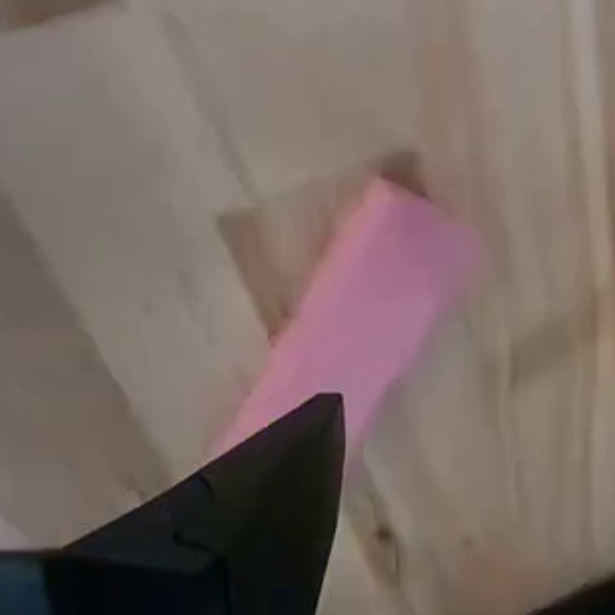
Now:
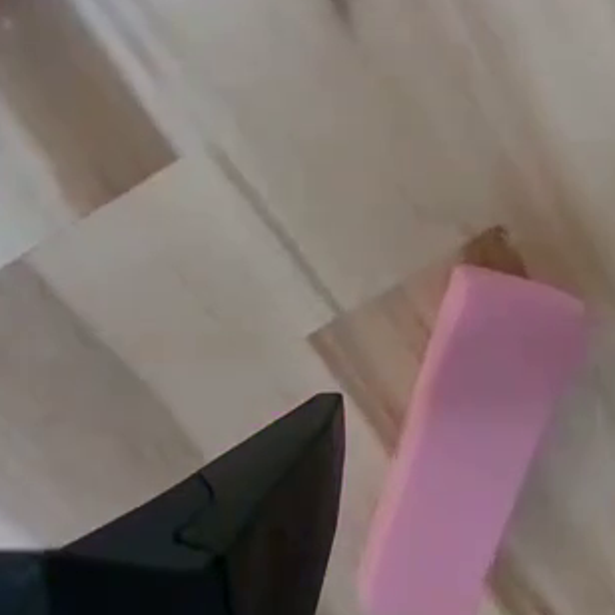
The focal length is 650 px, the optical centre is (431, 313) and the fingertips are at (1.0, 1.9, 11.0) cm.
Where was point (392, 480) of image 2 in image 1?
[273, 367]
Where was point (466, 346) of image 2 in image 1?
[371, 256]
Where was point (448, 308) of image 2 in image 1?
[361, 217]
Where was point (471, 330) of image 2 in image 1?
[380, 241]
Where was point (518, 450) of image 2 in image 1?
[394, 353]
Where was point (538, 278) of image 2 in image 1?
[437, 203]
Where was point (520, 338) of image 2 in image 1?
[421, 254]
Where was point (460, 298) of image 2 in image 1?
[376, 212]
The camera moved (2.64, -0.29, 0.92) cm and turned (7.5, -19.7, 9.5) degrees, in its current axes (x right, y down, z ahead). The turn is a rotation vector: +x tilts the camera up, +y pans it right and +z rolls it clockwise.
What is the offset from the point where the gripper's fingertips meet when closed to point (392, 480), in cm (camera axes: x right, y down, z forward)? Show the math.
Same point in image 1: (273, 367)
Lens distortion: small
Corrected for the turn = (273, 367) rotated by (-7.5, 19.7, -9.5) degrees = (516, 459)
Disparity in x = 516 − 392 = 124 px
Pixels from centre = 516 − 431 = 85 px
Depth = (focal length × move right − pixels from centre × move ahead) ÷ disparity = (650 × 2.64 − 85 × 0.92) ÷ 124 = (1716 − 78.2) ÷ 124 = 1637.8 ÷ 124 = 13.2 cm
Right of the camera = (x − centre x) × depth ÷ focal length = (392 − 431) × 13.2 ÷ 650 = -0.8 cm
Down from the camera = (y − centre y) × depth ÷ focal length = (480 − 313) × 13.2 ÷ 650 = 3.4 cm
From the fingertips = (right, down, depth) − fingertips = (-0.8, 3.4, 13.2) − (1.0, 1.9, 11.0) = (-1.8, 1.5, 2.2) cm
Is that point where the fingertips would close? no
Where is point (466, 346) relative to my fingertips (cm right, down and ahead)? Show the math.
Same point in image 1: (371, 256)
Lens distortion: small
Corrected for the turn = (371, 256) rotated by (-7.5, 19.7, -9.5) degrees = (596, 333)
Disparity in x = 596 − 466 = 130 px
Pixels from centre = 596 − 431 = 165 px
Depth = (focal length × move right − pixels from centre × move ahead) ÷ disparity = (650 × 2.64 − 165 × 0.92) ÷ 130 = (1716 − 151.8) ÷ 130 = 1564.2 ÷ 130 = 12.0 cm
Right of the camera = (x − centre x) × depth ÷ focal length = (466 − 431) × 12.0 ÷ 650 = 0.6 cm
Down from the camera = (y − centre y) × depth ÷ focal length = (346 − 313) × 12.0 ÷ 650 = 0.6 cm
From the fingertips = (right, down, depth) − fingertips = (0.6, 0.6, 12.0) − (1.0, 1.9, 11.0) = (-0.4, -1.3, 1.0) cm
Is that point where the fingertips would close? no
